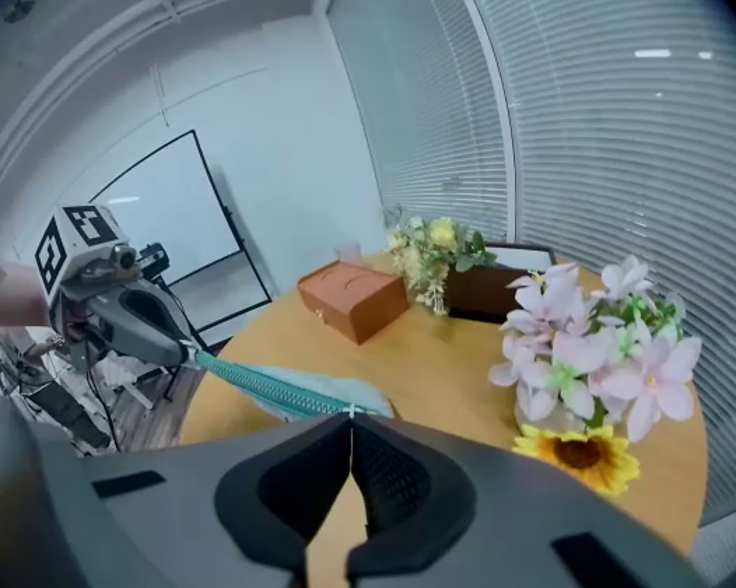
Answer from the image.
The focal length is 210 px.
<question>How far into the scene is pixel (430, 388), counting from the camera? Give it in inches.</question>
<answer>11.0 inches</answer>
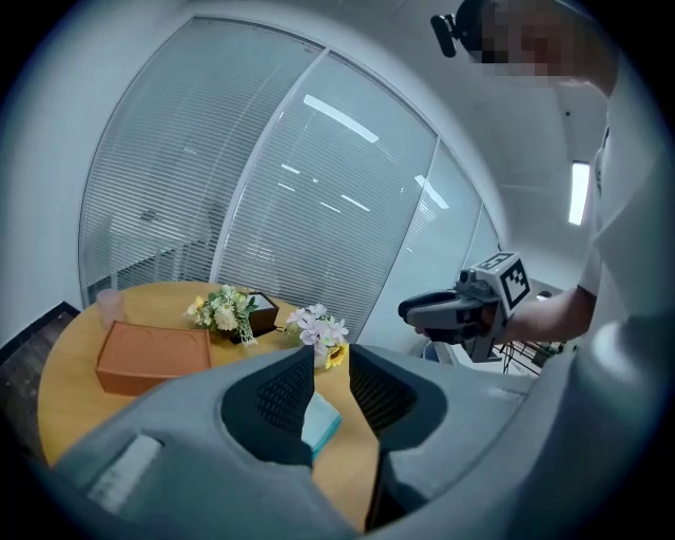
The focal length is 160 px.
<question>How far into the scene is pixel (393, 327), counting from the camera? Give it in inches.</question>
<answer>55.6 inches</answer>
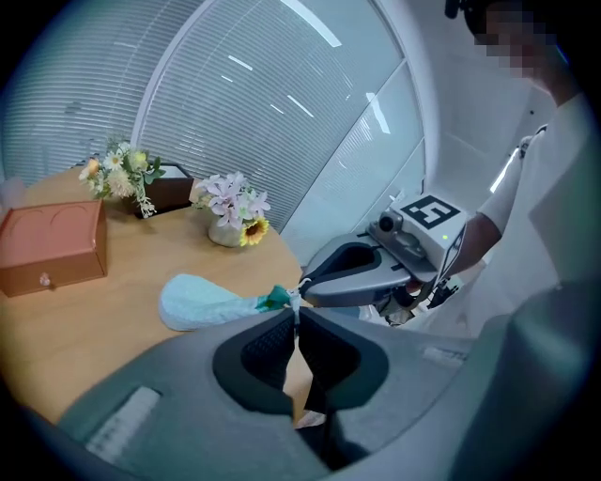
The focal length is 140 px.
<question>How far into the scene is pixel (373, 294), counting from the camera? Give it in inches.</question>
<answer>4.4 inches</answer>
